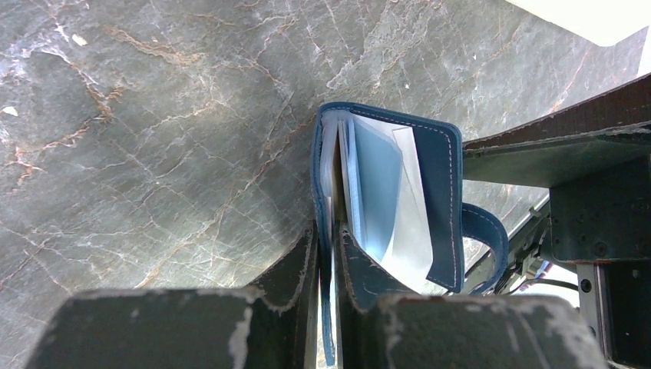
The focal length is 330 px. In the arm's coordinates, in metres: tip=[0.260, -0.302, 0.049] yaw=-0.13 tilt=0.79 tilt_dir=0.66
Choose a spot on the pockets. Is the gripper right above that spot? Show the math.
Pockets: at (380, 192)
Going straight down, the gripper lands at: (283, 198)
Gap right in the image ≈ 0.023 m
Gap up in the image ≈ 0.013 m
Image right, in the arm's axes = (cos(yaw), sin(yaw)) = (cos(-0.13), sin(-0.13)) = (0.992, -0.130)
Image up, in the arm's axes = (-sin(yaw), cos(yaw)) = (0.130, 0.992)
Move = gap right × image right + gap up × image up = 0.023 × (0.992, -0.130) + 0.013 × (0.130, 0.992) = (0.025, 0.010) m
Target = tip + move = (0.260, -0.302) + (0.025, 0.010) = (0.285, -0.292) m
Distance to move = √(0.025² + 0.010²) = 0.027 m
Lined up (within 0.02 m)? 0.027 ≥ 0.02, so no
